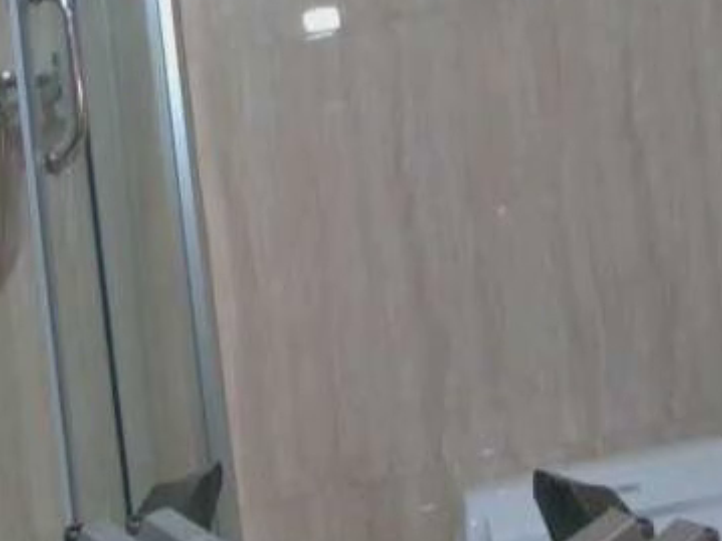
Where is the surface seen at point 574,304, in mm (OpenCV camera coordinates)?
(365, 45, 1133)

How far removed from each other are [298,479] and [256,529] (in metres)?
0.096

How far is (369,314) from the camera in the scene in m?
1.134

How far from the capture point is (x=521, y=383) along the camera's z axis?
1.125m

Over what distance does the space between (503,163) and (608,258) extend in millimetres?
219

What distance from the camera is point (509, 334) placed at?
1131mm

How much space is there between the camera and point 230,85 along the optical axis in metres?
1.152

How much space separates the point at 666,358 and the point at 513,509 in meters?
0.403

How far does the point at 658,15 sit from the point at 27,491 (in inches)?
50.20

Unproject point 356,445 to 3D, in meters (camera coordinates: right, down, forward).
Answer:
(-0.011, 0.226, 1.119)

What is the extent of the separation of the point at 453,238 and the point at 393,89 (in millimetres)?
223

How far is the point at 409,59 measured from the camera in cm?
115.6

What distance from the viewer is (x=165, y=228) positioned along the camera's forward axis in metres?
1.071

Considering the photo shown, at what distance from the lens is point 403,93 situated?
1153 mm

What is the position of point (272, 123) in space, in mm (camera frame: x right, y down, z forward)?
(-160, -193, 1150)

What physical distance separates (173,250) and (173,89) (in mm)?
210

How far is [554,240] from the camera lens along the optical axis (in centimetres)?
114.1

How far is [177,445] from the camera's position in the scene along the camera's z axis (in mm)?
1015
